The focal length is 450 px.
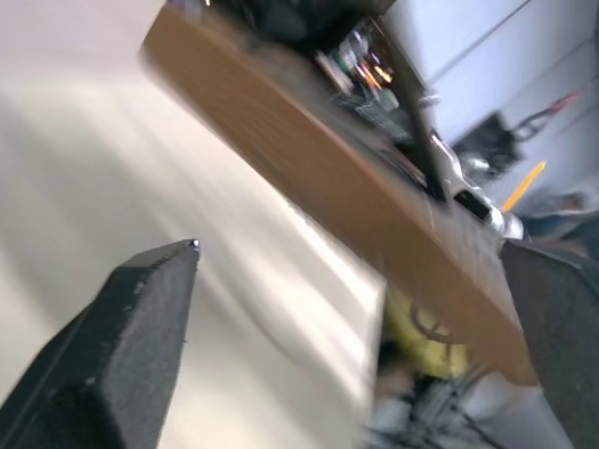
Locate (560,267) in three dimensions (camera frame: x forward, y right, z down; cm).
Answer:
(8.0, 4.8, 0.8)

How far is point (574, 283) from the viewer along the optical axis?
76 millimetres

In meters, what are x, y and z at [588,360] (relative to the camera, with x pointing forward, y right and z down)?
(0.070, 0.047, 0.022)

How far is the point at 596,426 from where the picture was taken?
0.223ft

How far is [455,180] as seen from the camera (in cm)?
27.6

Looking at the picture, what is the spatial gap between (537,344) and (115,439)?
0.08 m

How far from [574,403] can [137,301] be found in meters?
0.07

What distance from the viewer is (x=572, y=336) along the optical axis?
0.07 meters

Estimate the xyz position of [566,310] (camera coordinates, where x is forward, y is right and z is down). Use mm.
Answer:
(77, 47, 15)

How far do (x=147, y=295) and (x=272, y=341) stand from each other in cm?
27.8

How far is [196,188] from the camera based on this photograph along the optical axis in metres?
0.39

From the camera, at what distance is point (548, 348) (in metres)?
0.08

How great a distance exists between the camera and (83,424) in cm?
6.1

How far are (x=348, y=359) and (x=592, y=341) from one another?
0.37 m

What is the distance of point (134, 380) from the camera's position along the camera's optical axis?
0.07 meters

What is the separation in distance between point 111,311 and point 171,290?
0.02m

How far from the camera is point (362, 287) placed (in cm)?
57.3
